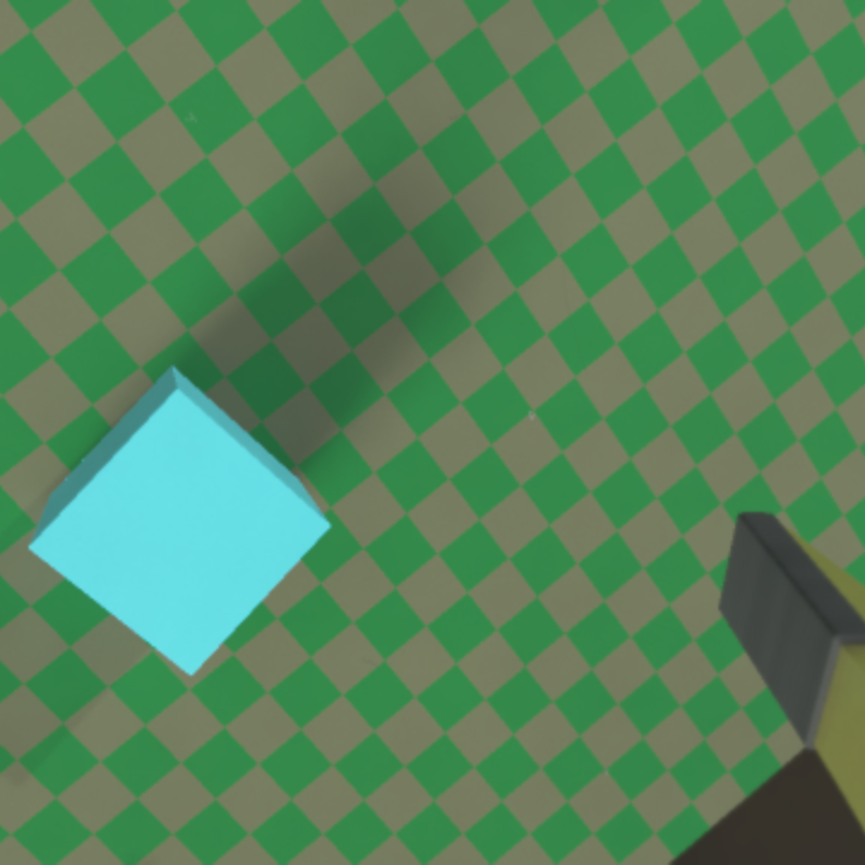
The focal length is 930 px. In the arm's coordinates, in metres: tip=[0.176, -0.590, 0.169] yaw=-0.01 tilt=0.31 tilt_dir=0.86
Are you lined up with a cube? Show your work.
Cube: at (179, 522)
Going straight down, the gripper lands at: (280, 447)
Offset right in the image ≈ -0.022 m
Offset up in the image ≈ -0.004 m
Image right, in the arm's axes = (cos(yaw), sin(yaw)) = (cos(-0.01), sin(-0.01)) = (1.000, -0.010)
Image up, in the arm's axes = (-sin(yaw), cos(yaw)) = (0.010, 1.000)
Move = offset right × image right + offset up × image up = -0.022 × (1.000, -0.010) + (-0.004) × (0.010, 1.000) = (-0.022, -0.004) m
New position = tip + move = (0.176, -0.590) + (-0.022, -0.004) = (0.154, -0.594) m
Length of the move = √((-0.022)² + (-0.004)²) = 0.022 m
Lined up (within 0.02 m)? 0.022 ≥ 0.02, so no
